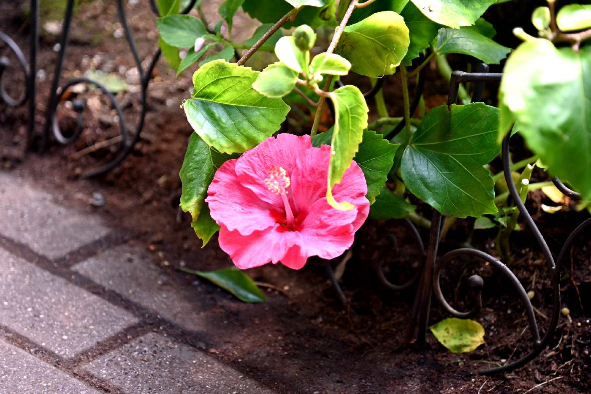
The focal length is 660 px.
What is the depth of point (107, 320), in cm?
62.8
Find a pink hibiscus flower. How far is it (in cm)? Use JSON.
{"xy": [284, 205], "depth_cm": 49.9}
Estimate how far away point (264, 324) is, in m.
0.664
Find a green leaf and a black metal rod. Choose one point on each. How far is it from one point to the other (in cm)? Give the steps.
Green leaf: pixel (345, 135), depth: about 43.9 cm
Black metal rod: pixel (428, 278), depth: about 58.3 cm
Offset in the image plane: about 14.0 cm
Depth offset = 58.3 - 43.9 = 14.4 cm
Straight-line distance = sqrt(offset in the image plane^2 + depth offset^2) = sqrt(14.0^2 + 14.4^2) = 20.1 cm
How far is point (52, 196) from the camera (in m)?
0.862
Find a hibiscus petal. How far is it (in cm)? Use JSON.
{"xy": [257, 245], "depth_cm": 46.6}
